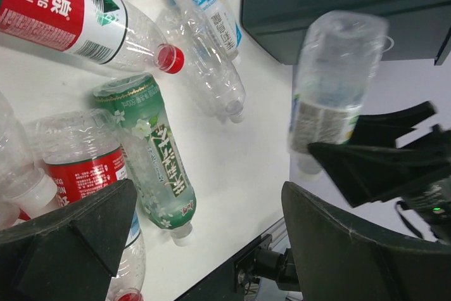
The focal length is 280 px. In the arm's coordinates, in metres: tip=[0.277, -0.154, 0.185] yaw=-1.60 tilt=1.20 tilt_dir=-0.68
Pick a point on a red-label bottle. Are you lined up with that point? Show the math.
Red-label bottle: at (86, 172)
Spot straight below the gripper: (76, 170)
Error right in the image: about 0.006 m
Error up in the image: about -0.002 m
Image right, in the arm's axes = (cos(yaw), sin(yaw)) = (cos(-1.60), sin(-1.60)) = (-0.029, -1.000)
Image up, in the arm's axes = (-sin(yaw), cos(yaw)) = (1.000, -0.029)
Move = error right * image right + error up * image up = 0.006 * (-0.029, -1.000) + (-0.002) * (1.000, -0.029) = (-0.002, -0.006) m
Target = tip + move = (0.277, -0.154) + (-0.002, -0.006) = (0.275, -0.160) m
Distance to move = sqrt((-0.002)^2 + (-0.006)^2) = 0.006 m
Lined up (within 0.02 m)? 0.006 < 0.02, so yes
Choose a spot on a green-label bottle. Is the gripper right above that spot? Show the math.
Green-label bottle: at (153, 159)
Spot straight below the gripper: (76, 170)
Error right in the image: about 0.082 m
Error up in the image: about 0.004 m
Image right, in the arm's axes = (cos(yaw), sin(yaw)) = (cos(-1.60), sin(-1.60)) = (-0.029, -1.000)
Image up, in the arm's axes = (-sin(yaw), cos(yaw)) = (1.000, -0.029)
Move = error right * image right + error up * image up = 0.082 * (-0.029, -1.000) + 0.004 * (1.000, -0.029) = (0.002, -0.082) m
Target = tip + move = (0.277, -0.154) + (0.002, -0.082) = (0.279, -0.236) m
Distance to move = sqrt(0.002^2 + (-0.082)^2) = 0.082 m
Lined up (within 0.02 m)? 0.082 >= 0.02, so no
